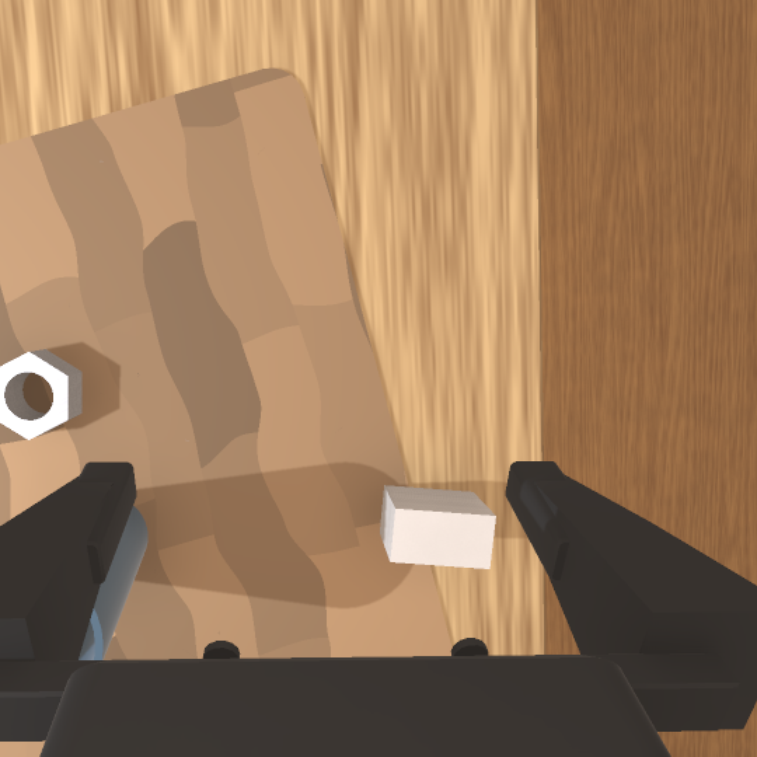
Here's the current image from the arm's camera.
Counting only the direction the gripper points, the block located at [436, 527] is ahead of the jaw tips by 11.8 cm.
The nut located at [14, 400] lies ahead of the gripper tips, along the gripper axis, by 16.7 cm.
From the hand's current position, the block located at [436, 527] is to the right.
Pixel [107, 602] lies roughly 14.4 cm from the fingertips.
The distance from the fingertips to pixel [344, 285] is 19.4 cm.
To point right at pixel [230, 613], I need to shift 4.2 cm to the left and 18.1 cm down.
